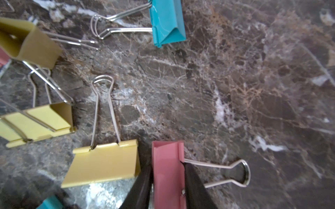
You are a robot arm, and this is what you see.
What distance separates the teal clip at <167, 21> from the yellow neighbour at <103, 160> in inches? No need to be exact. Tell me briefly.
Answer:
Around 4 inches.
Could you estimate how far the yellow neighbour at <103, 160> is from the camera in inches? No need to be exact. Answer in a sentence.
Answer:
The depth is 4 inches.
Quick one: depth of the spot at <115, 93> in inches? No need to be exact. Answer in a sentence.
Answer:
It's about 4 inches away.
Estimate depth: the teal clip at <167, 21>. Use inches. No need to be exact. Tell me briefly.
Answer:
Roughly 4 inches.
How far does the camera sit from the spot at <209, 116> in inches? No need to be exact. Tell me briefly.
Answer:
Roughly 4 inches from the viewpoint.
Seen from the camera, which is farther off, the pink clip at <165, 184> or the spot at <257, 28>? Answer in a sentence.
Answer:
It would be the spot at <257, 28>.
